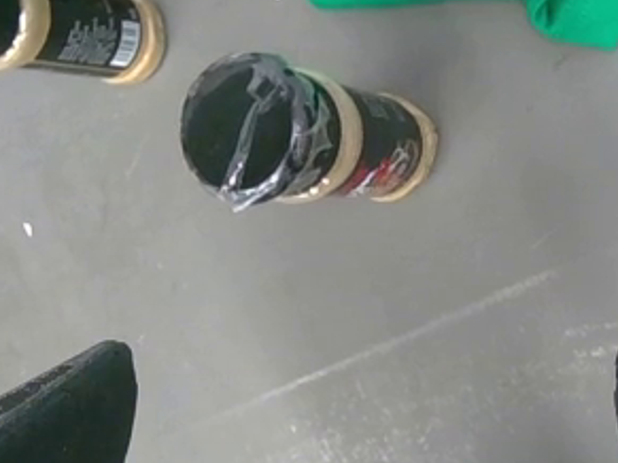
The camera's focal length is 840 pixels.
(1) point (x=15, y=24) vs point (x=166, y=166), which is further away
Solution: point (x=166, y=166)
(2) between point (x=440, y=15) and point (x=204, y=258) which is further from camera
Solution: point (x=204, y=258)
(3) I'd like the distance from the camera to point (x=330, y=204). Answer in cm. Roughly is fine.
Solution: 33
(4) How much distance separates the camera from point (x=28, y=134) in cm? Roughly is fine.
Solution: 41
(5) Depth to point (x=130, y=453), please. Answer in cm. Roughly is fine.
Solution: 39
